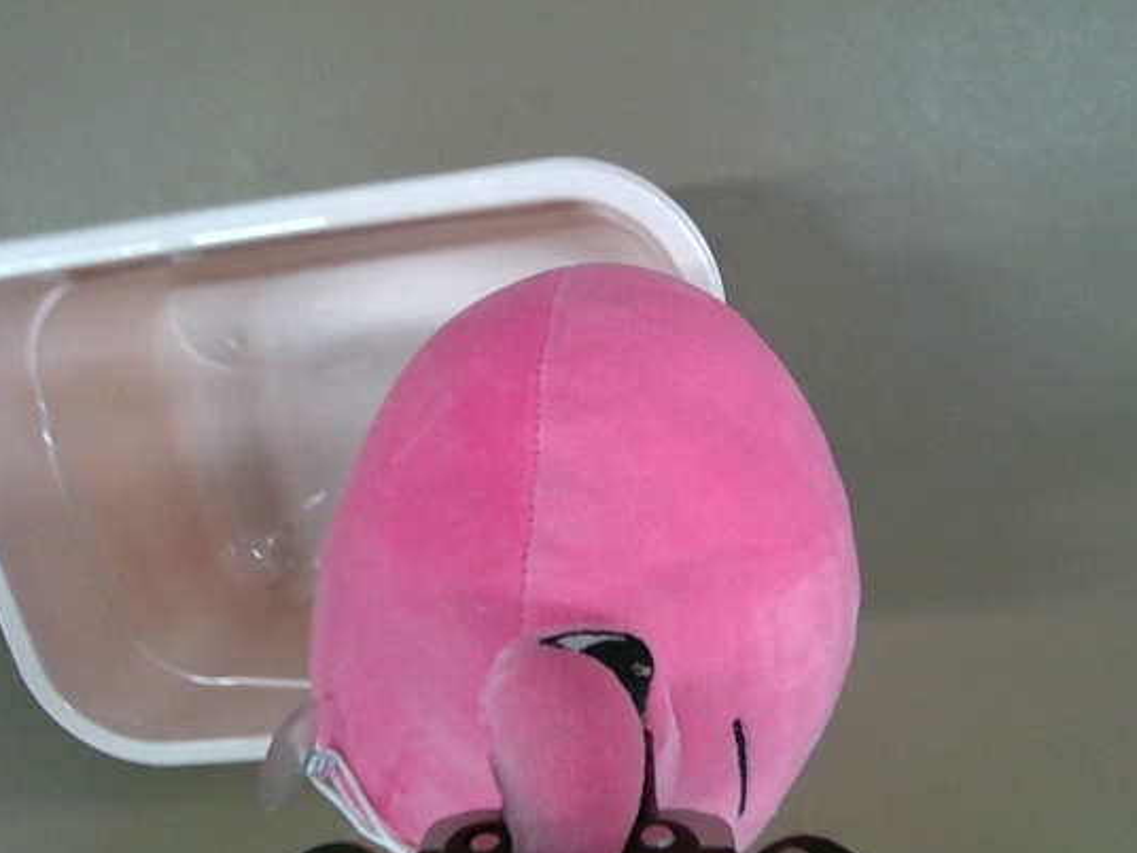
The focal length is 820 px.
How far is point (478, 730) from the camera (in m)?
0.159
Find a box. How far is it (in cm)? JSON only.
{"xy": [175, 376], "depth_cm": 45.2}
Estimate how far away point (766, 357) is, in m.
0.223
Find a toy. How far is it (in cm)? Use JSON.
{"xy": [588, 550], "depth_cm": 17.3}
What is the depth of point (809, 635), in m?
0.200
